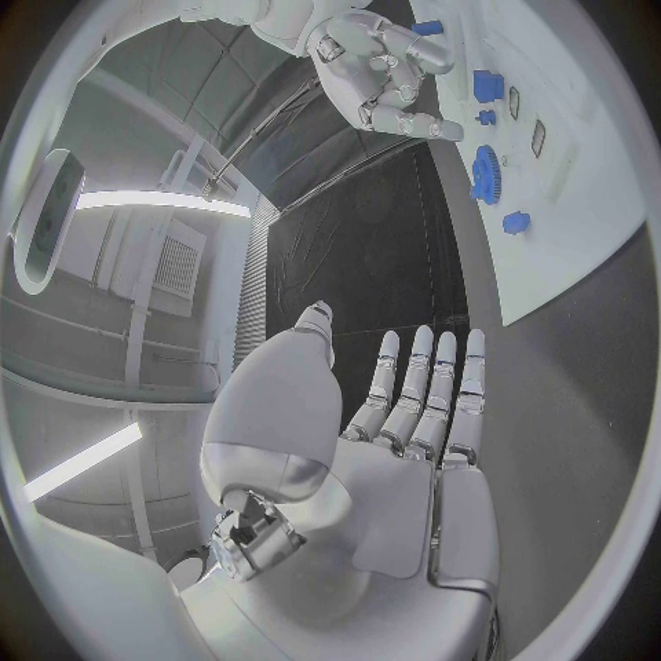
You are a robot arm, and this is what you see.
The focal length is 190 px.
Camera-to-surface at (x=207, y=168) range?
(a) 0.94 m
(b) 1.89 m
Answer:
b
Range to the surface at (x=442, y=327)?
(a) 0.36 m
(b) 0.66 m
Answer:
b
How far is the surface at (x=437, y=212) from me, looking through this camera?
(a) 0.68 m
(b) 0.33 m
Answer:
a
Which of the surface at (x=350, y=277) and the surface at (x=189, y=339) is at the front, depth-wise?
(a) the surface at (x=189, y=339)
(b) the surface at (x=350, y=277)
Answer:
b
